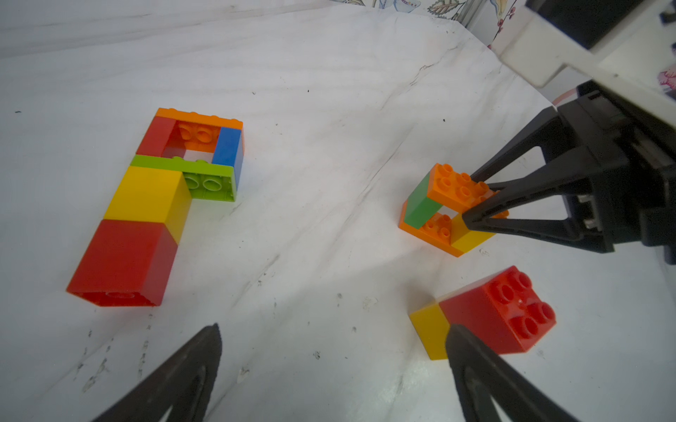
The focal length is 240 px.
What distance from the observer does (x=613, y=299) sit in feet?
0.822

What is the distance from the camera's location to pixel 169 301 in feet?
0.488

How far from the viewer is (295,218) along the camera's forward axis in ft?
0.663

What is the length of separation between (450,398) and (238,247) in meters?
0.179

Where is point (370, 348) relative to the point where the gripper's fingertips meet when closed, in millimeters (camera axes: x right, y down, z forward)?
(25, 43, 69)

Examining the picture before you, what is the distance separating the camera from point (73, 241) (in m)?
0.152

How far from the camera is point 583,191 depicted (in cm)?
12.5

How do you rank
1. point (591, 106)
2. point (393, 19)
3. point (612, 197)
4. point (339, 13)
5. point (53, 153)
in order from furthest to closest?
point (393, 19)
point (339, 13)
point (53, 153)
point (591, 106)
point (612, 197)

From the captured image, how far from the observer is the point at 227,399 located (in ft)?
0.433

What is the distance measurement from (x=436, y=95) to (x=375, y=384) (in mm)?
389

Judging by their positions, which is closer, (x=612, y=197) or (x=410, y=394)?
(x=612, y=197)

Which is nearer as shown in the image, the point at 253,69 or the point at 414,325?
the point at 414,325

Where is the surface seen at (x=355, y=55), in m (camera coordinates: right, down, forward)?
(0.034, -0.233, 0.391)

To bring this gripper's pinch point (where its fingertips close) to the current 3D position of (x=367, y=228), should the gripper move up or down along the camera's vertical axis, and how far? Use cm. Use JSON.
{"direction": "up", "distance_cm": 3.1}

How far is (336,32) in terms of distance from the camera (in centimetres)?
41.7

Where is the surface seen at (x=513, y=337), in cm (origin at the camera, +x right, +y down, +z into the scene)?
(8.5, 5.9, 11.2)

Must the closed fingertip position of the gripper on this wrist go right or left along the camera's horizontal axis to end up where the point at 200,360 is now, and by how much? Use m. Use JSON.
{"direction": "left", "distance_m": 0.046}

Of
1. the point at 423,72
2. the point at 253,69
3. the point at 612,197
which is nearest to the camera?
the point at 612,197

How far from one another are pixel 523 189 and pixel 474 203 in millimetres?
36

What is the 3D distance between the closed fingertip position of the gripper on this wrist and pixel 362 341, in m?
0.083

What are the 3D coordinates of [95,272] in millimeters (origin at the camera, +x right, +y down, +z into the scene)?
(-121, 32, 120)

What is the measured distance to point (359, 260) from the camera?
0.197m

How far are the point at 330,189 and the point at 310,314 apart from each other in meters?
0.107

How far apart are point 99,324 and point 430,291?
8.80 inches

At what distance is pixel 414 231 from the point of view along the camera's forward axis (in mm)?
218

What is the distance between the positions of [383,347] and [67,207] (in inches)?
9.31
